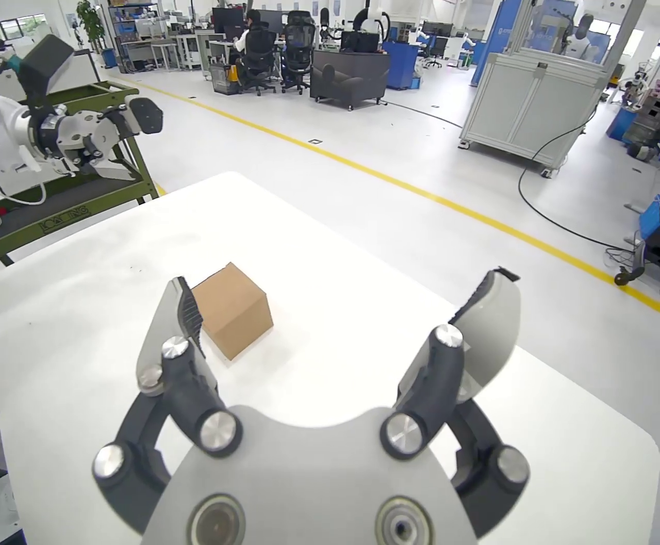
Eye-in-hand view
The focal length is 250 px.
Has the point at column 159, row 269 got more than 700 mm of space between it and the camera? no
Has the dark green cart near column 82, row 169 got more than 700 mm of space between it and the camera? no
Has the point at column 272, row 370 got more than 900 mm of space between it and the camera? no
